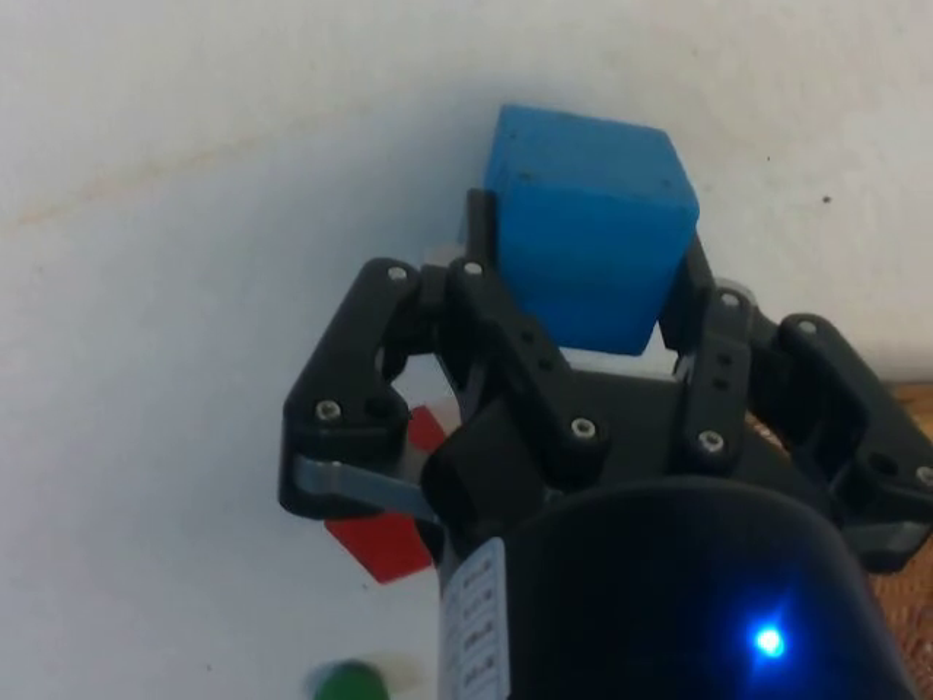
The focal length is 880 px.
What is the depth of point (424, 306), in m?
0.186
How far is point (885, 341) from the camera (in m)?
0.381
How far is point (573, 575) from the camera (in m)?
0.111
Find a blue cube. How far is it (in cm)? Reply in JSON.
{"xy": [598, 200], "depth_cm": 19.5}
